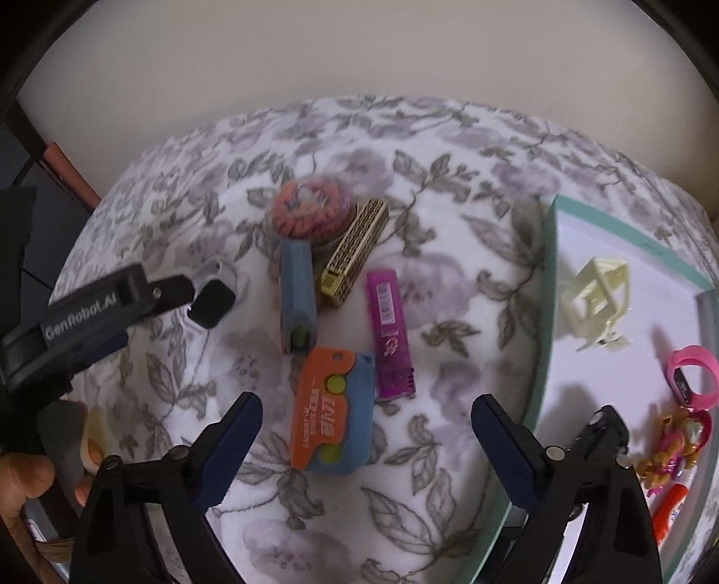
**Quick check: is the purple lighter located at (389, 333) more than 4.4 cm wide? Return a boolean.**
False

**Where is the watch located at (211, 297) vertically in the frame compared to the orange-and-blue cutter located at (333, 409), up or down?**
Up.

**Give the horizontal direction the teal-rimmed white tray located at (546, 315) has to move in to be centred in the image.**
Left.

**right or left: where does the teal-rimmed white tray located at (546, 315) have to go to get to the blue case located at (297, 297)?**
Left.

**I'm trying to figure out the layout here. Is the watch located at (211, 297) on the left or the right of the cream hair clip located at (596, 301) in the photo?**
Left.

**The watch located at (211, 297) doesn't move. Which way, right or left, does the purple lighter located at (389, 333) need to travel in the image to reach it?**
Left.

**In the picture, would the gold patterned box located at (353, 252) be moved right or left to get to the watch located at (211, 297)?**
Left.

